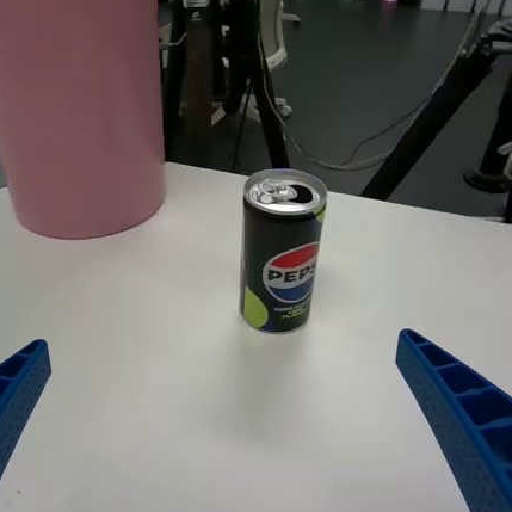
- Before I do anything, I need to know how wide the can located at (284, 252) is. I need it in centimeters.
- about 4.9 centimeters
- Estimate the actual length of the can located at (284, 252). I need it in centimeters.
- about 11.4 centimeters
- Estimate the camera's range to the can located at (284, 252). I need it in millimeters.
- about 287 millimeters
